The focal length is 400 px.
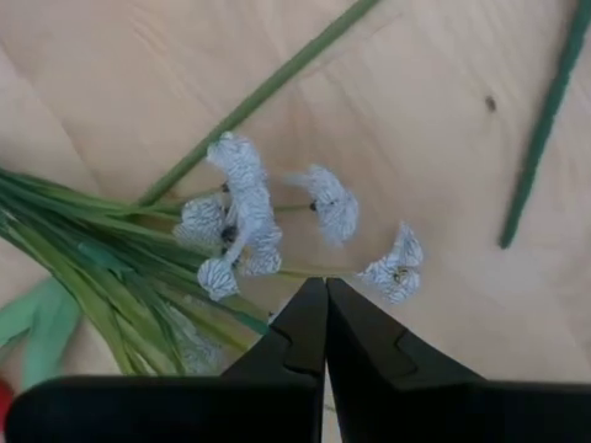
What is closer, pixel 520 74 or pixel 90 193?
pixel 520 74

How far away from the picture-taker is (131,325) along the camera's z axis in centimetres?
15.0

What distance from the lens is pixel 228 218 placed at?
14.9 centimetres

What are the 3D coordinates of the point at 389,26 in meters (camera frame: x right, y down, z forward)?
(0.035, -0.073, 0.149)

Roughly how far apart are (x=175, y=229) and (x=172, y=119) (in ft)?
0.15

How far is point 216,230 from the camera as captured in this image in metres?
0.15

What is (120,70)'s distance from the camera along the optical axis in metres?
0.16

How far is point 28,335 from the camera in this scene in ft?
0.59

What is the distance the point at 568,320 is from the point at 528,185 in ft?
0.20

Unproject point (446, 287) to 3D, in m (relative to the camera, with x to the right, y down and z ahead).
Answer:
(0.062, 0.027, 0.165)

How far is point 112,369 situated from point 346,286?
5.62 inches

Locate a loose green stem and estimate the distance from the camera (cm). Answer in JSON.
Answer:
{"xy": [549, 115], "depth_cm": 14.9}

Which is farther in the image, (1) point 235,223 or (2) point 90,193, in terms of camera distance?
(2) point 90,193

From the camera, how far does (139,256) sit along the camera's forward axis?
0.16 meters

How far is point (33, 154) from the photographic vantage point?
0.17 meters

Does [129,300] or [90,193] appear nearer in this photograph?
[129,300]

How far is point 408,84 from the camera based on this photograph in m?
0.15

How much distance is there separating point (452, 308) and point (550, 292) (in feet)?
0.13
